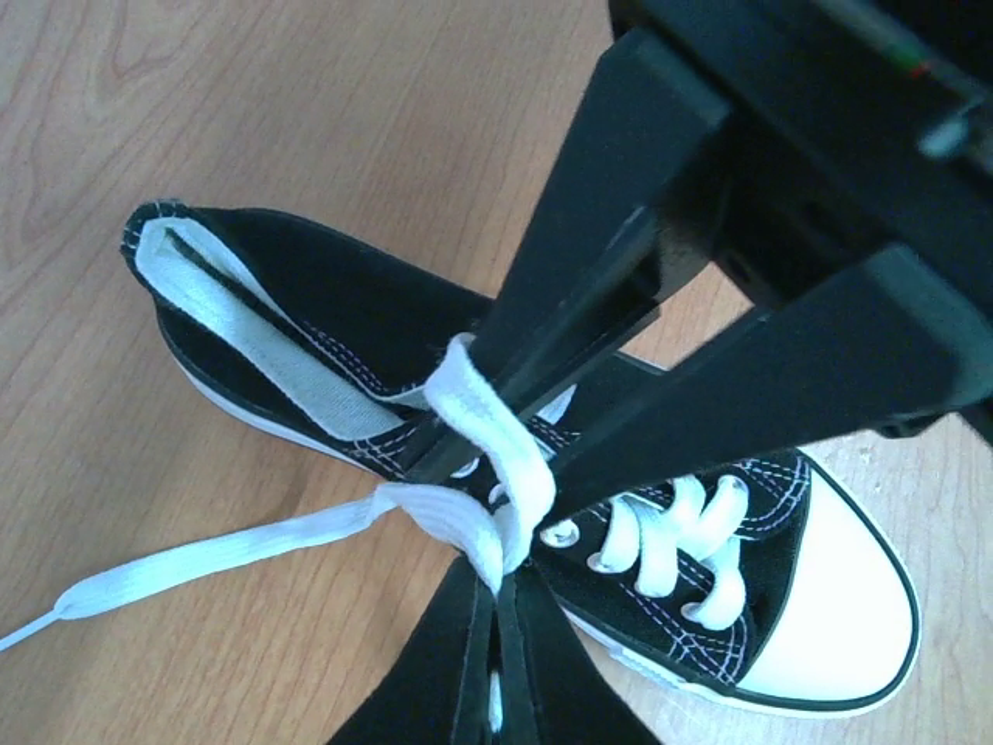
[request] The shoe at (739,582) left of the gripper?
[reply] no
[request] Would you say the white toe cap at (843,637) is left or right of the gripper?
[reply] right
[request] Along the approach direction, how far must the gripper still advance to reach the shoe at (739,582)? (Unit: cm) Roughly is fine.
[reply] around 5 centimetres
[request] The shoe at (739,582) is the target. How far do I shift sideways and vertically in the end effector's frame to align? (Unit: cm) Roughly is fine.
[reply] right 7 centimetres, down 5 centimetres
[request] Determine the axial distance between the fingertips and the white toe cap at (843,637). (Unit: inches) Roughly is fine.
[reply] around 2 inches
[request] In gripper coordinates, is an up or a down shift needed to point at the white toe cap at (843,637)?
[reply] down
